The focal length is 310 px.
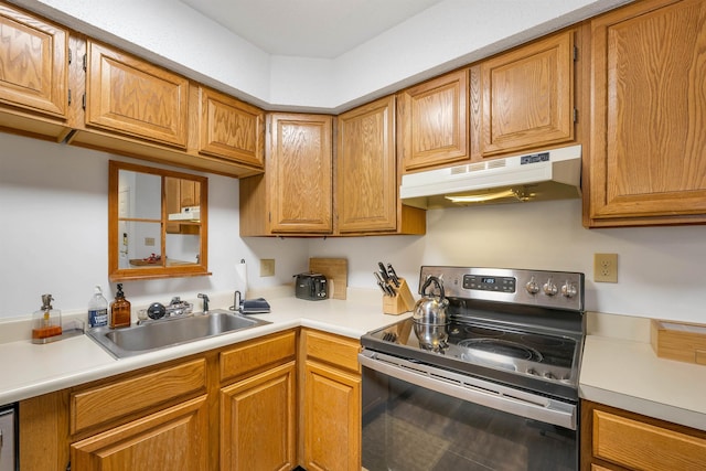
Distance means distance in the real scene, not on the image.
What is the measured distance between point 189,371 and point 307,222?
991 mm

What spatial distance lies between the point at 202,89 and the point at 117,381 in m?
1.33

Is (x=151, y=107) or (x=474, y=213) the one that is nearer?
(x=151, y=107)

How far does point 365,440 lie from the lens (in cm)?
132

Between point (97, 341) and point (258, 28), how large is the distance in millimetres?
1638

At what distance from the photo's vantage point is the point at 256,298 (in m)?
2.09

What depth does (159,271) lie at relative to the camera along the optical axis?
1.67m

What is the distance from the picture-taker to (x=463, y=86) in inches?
56.7

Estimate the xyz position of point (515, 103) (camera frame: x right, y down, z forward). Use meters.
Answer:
(0.68, -0.55, 1.31)

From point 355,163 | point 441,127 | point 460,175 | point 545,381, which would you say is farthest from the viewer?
point 355,163

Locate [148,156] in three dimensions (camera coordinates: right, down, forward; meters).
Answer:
(-1.05, -0.41, 1.61)

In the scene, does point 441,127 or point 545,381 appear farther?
point 441,127

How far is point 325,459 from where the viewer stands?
4.89ft

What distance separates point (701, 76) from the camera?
98 centimetres

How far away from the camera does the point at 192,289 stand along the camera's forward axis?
5.99ft

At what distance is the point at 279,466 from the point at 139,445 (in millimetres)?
710

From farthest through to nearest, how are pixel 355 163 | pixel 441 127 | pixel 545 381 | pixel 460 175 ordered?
pixel 355 163 > pixel 441 127 > pixel 460 175 > pixel 545 381

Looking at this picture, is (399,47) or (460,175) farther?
(399,47)

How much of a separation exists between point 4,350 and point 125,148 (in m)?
0.92

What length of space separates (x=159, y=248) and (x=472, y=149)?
1.69m

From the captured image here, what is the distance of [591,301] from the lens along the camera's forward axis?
4.42 feet

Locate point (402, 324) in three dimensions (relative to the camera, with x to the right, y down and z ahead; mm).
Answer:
(241, 438, 1533)

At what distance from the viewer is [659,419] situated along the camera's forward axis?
2.55ft
